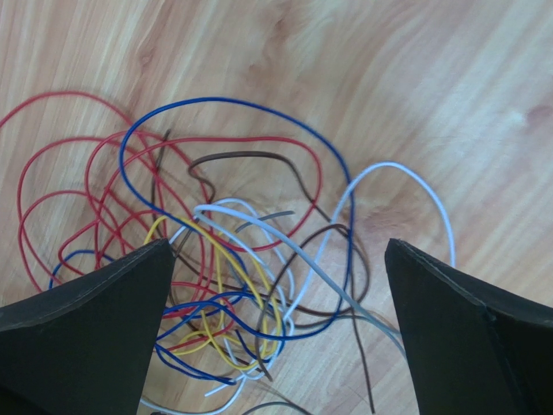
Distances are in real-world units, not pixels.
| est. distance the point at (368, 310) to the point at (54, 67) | 215 mm |
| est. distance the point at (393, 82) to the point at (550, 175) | 82 mm |
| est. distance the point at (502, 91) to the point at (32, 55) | 236 mm |
